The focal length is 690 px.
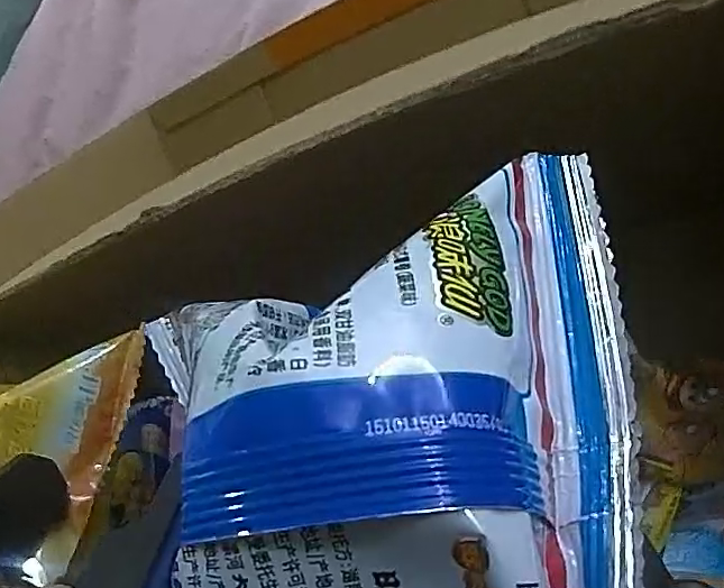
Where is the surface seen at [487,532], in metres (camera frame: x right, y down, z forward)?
(0.015, 0.028, 0.076)

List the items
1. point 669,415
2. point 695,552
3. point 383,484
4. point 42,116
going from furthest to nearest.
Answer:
point 42,116, point 669,415, point 695,552, point 383,484

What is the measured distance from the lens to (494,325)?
9.1 cm

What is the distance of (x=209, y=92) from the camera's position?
1.148 ft

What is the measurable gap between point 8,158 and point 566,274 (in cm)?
47.0

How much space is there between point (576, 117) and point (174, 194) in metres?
0.101

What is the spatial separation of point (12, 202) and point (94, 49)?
10.89 inches

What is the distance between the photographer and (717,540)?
5.14 inches

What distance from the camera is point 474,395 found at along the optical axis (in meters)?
0.085

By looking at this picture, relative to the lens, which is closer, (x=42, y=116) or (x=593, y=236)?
(x=593, y=236)

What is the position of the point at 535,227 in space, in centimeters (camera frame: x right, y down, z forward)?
(2.5, -1.0, 9.8)

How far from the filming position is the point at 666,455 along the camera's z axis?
0.152 m

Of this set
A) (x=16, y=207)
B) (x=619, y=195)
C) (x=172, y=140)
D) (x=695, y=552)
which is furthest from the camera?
(x=172, y=140)

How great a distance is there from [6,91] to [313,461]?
0.502m

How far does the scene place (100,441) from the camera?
0.157 meters

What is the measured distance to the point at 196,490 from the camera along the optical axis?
0.088 metres

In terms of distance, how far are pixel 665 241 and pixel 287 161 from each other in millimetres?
120

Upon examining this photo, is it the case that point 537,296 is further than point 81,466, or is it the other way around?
point 81,466

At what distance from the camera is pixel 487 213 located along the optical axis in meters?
0.100

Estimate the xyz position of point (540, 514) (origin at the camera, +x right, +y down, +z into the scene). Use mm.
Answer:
(22, 27, 79)

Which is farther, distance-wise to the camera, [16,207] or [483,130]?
[16,207]

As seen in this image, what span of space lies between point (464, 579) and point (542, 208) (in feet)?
0.175

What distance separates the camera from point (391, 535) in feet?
0.256
